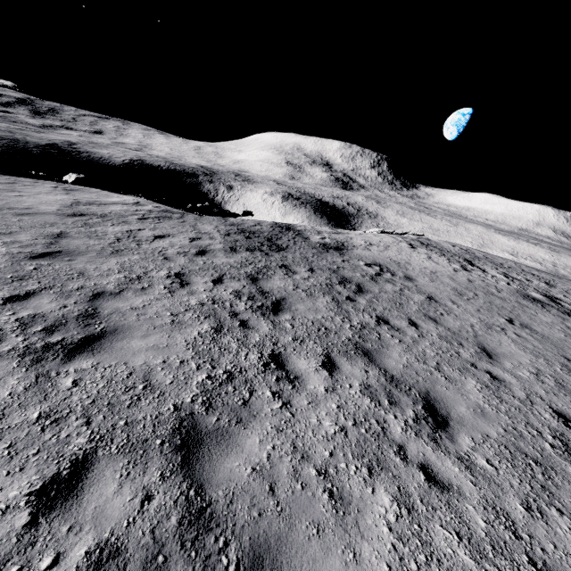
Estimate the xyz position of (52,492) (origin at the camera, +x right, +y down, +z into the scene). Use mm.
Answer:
(-2080, 1841, 2545)

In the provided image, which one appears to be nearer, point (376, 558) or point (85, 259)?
point (376, 558)

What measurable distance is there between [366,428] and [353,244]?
15017mm

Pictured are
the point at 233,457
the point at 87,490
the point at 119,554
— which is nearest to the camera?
the point at 119,554

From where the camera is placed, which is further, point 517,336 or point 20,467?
point 517,336

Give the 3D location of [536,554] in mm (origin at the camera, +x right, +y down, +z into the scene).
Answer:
(2660, 2849, 3023)

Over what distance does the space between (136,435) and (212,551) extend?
146 cm

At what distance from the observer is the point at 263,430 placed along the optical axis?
3787 mm

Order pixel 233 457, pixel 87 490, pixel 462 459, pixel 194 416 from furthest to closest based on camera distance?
pixel 462 459 → pixel 194 416 → pixel 233 457 → pixel 87 490

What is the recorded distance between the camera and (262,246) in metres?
12.6

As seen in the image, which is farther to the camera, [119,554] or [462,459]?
[462,459]

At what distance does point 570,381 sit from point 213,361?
8.72 metres

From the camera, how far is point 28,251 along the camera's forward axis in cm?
702

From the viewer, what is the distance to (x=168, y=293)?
6.77 metres

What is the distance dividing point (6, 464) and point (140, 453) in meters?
1.12

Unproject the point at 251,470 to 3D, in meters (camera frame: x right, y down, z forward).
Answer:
(-0.39, 2.08, 3.21)

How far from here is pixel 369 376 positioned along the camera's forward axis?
550 centimetres

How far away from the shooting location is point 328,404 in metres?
4.51

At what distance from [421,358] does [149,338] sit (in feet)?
19.2

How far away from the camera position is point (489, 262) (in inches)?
945

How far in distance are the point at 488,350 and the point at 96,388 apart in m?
9.06

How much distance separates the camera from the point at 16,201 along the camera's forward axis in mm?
10688

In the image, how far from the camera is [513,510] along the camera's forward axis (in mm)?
3453
